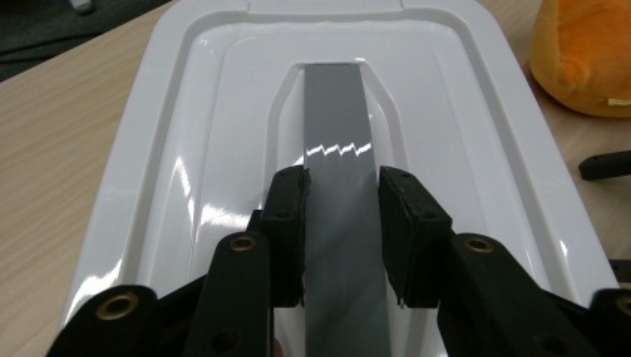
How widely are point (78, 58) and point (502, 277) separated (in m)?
0.414

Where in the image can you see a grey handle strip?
(338, 112)

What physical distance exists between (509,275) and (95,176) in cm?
30.3

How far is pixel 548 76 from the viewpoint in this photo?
0.285m

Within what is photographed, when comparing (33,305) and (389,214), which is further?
(33,305)

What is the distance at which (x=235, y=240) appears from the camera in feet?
0.240

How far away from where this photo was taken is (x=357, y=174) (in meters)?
0.116

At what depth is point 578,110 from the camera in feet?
0.958

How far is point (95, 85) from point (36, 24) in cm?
142.4

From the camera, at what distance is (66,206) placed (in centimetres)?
25.5

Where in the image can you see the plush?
(588, 51)

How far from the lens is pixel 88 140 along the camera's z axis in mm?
284

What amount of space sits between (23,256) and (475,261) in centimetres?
30.5

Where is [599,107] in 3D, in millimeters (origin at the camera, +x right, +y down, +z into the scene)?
(247, -62, 280)

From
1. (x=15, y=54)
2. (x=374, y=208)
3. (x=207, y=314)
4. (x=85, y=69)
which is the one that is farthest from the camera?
(x=15, y=54)

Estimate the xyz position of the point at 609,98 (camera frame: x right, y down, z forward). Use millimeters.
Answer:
(247, -67, 270)

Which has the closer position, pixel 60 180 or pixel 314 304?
pixel 314 304

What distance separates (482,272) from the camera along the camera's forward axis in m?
0.062

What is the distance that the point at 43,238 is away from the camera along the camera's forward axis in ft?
0.798
